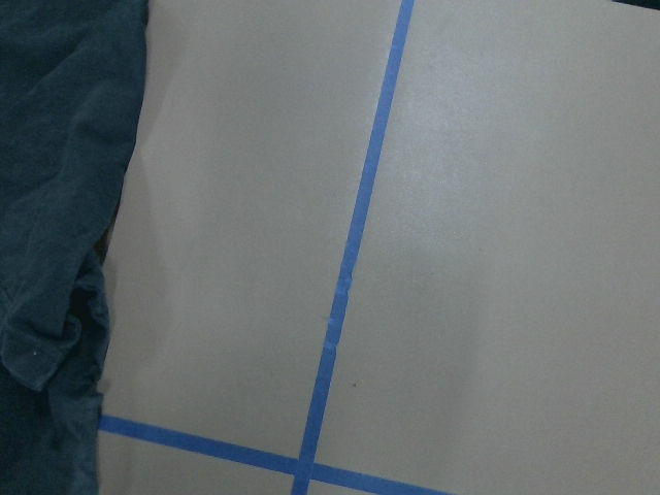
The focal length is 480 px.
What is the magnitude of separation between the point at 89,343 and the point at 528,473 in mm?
297

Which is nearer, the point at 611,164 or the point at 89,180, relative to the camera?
the point at 89,180

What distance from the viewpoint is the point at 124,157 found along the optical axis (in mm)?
350

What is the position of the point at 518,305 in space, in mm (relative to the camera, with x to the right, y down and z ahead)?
(130, 42, 333)

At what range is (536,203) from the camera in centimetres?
35.1

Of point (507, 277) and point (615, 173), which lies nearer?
point (507, 277)

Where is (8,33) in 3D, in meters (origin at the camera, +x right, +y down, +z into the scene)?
(-0.254, -0.168, 0.373)

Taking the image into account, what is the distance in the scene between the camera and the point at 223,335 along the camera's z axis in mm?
322

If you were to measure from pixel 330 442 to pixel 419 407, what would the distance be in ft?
0.204

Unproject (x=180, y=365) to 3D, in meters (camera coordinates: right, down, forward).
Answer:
(-0.100, 0.080, 0.317)

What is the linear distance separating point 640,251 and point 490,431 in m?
0.172

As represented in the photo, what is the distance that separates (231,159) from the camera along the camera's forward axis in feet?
1.162

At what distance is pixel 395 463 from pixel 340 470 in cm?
3.5

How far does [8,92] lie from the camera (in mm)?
363

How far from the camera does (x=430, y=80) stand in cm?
37.4

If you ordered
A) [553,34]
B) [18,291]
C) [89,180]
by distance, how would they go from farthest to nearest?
1. [553,34]
2. [89,180]
3. [18,291]

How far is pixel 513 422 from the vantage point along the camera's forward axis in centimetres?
31.4

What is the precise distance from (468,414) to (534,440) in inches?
1.80

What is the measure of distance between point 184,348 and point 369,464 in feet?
0.470

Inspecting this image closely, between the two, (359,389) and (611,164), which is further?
(611,164)

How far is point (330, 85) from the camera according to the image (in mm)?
371

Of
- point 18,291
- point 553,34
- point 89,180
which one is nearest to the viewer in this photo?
point 18,291

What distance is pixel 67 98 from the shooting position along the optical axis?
36.0 centimetres
